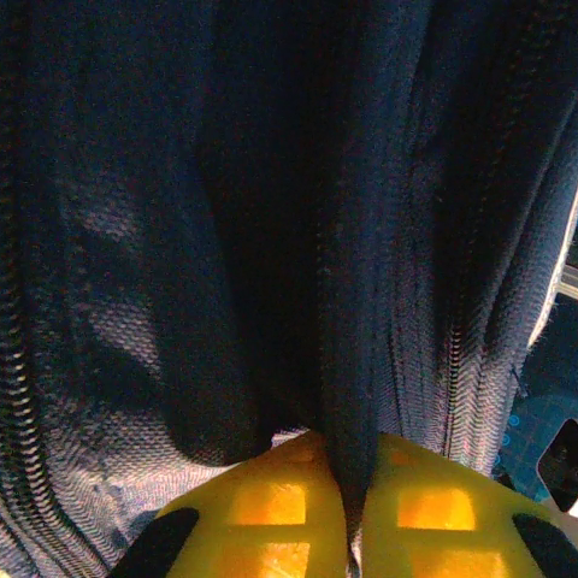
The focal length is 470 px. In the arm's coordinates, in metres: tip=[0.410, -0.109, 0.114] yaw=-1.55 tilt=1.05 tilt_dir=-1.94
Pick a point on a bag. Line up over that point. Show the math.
Bag: pixel (260, 219)
Going straight down, the gripper lands at: (289, 420)
Offset right in the picture ≈ 0.013 m (measured in the arm's xy plane; from this camera angle, the point appears left of the landing spot)
Offset up in the picture ≈ 0.040 m
Picture right, in the arm's axes = (cos(yaw), sin(yaw)) = (cos(-1.55), sin(-1.55)) = (0.021, -1.000)
Picture up, in the arm's axes = (-sin(yaw), cos(yaw)) = (1.000, 0.021)
Move = offset right × picture right + offset up × picture up = 0.013 × (0.021, -1.000) + 0.040 × (1.000, 0.021) = (0.040, -0.012) m
Goal = tip + move = (0.410, -0.109) + (0.040, -0.012) = (0.450, -0.121) m
Distance to move = √(0.040² + (-0.012)²) = 0.042 m
Lined up before moving (within 0.02 m)? 0.042 ≥ 0.02, so no
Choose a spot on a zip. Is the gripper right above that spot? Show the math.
Zip: pixel (15, 469)
Going straight down, the gripper lands at: (289, 420)
Offset right in the picture ≈ -0.038 m
Offset up in the picture ≈ 0.014 m (measured in the arm's xy plane; from this camera angle, the point appears below the landing spot)
Picture right, in the arm's axes = (cos(yaw), sin(yaw)) = (cos(-1.55), sin(-1.55)) = (0.021, -1.000)
Picture up, in the arm's axes = (-sin(yaw), cos(yaw)) = (1.000, 0.021)
Move = offset right × picture right + offset up × picture up = -0.038 × (0.021, -1.000) + 0.014 × (1.000, 0.021) = (0.013, 0.038) m
Goal = tip + move = (0.410, -0.109) + (0.013, 0.038) = (0.423, -0.071) m
Distance to move = √(0.013² + 0.038²) = 0.040 m
Lined up (within 0.02 m)? 0.040 ≥ 0.02, so no
